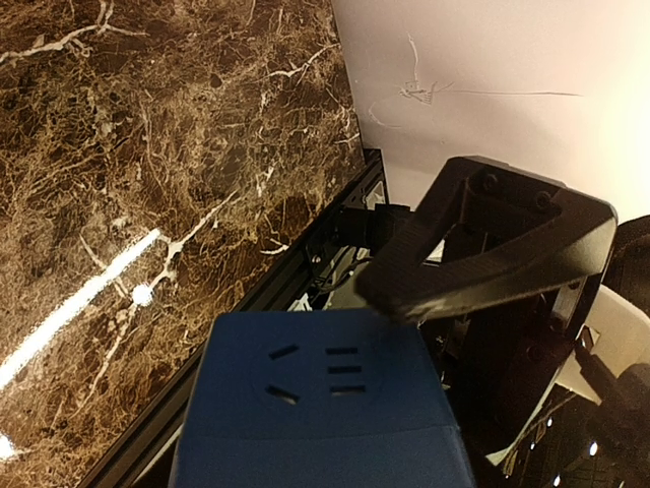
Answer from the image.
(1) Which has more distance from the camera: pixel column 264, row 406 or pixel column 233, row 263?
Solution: pixel column 233, row 263
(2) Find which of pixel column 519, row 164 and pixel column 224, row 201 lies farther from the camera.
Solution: pixel column 519, row 164
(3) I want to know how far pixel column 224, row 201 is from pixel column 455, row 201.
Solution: 30.3 cm
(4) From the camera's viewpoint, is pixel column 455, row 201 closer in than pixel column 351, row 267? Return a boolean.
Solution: true
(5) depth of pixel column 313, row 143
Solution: 49.8 cm
